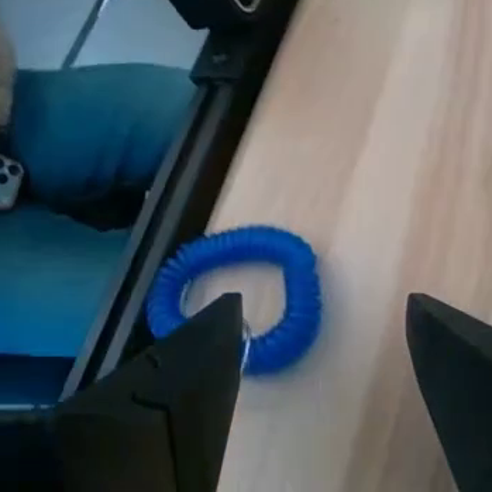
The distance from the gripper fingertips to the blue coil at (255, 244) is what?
about 4.0 cm
